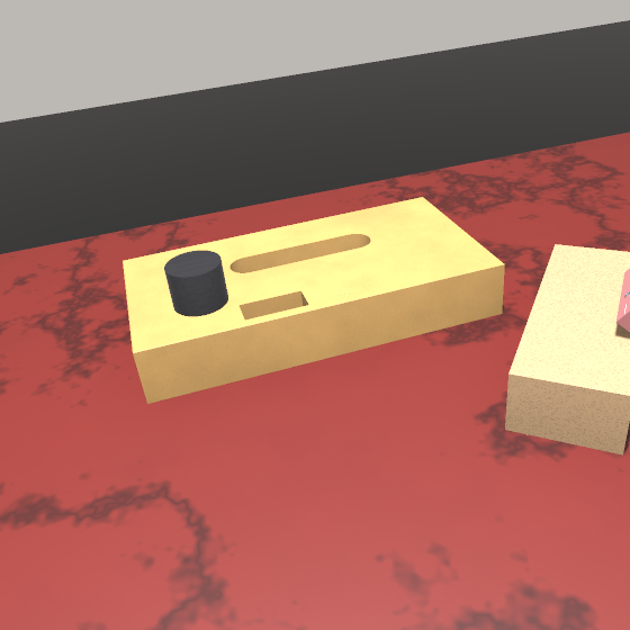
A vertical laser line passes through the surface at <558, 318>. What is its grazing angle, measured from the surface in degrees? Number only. 90
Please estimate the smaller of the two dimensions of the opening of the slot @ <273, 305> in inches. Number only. 0.7
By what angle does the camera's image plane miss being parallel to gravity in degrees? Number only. 32
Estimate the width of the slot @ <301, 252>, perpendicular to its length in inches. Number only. 0.9
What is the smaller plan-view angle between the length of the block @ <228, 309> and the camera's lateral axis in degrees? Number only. 16
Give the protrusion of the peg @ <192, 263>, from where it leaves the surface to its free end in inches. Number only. 1.0
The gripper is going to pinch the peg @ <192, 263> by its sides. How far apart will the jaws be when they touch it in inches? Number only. 1.3
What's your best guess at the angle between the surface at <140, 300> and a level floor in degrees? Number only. 0
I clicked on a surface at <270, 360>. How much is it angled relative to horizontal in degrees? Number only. 90
